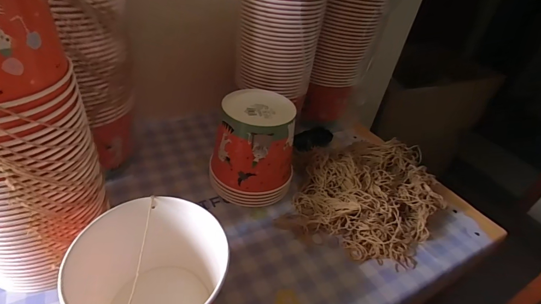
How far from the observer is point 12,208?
1.004 ft

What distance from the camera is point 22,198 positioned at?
1.004ft

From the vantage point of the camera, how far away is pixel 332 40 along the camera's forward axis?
0.68 metres

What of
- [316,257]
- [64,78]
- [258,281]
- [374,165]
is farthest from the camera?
[374,165]

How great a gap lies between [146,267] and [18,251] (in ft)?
0.49

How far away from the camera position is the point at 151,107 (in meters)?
0.98

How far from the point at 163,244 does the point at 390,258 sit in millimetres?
362

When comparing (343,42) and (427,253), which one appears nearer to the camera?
(427,253)

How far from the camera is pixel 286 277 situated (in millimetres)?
469

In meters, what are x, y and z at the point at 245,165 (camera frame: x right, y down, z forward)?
(-0.044, 0.022, 0.524)

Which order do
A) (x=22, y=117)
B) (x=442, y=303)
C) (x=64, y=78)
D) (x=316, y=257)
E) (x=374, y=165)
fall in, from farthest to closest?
1. (x=442, y=303)
2. (x=374, y=165)
3. (x=316, y=257)
4. (x=64, y=78)
5. (x=22, y=117)

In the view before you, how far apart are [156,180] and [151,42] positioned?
0.52 meters

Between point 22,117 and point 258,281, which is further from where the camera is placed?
point 258,281

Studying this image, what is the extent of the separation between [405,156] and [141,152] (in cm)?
55.8

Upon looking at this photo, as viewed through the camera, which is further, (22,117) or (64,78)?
(64,78)

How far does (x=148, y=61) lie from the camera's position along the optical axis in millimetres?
932

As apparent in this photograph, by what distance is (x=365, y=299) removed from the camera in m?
0.46

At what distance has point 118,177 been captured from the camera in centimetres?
57.7

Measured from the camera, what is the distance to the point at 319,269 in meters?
0.49

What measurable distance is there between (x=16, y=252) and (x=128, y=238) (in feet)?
0.44

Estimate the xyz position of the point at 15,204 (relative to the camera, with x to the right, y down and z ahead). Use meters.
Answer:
(-0.264, 0.055, 0.306)

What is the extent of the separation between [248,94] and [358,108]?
356 mm

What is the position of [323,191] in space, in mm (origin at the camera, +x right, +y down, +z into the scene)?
(99, 75, 585)
